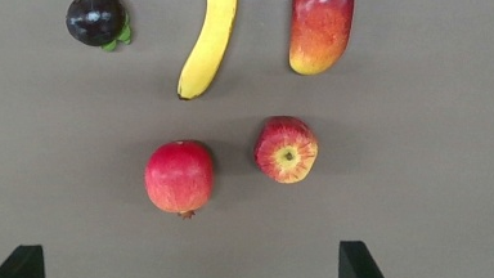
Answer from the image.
<question>How far off are the gripper fingertips from the apple in centimeters?</question>
<answer>37.1 cm</answer>
